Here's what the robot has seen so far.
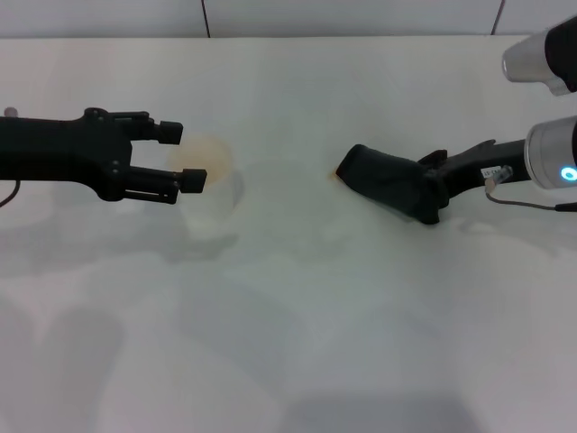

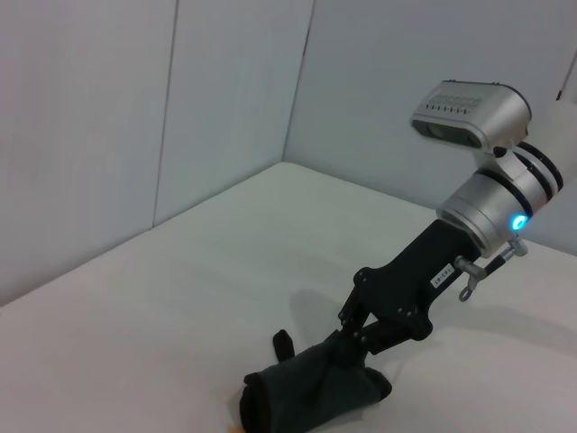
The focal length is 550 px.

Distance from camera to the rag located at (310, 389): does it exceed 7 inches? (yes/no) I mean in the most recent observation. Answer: yes
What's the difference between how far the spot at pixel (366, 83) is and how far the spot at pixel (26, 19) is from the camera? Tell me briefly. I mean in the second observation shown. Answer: Close to 18.9 inches.
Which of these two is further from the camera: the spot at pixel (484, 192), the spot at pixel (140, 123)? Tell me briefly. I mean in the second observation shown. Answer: The spot at pixel (140, 123), I'd say.
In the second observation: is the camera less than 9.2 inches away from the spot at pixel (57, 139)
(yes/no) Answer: no
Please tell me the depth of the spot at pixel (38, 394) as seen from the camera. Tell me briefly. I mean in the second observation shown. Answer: Approximately 15.8 inches.
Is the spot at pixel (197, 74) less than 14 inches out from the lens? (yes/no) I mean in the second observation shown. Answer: no
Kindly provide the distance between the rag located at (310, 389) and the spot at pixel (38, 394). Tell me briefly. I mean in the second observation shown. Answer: About 7.8 inches, straight-line.
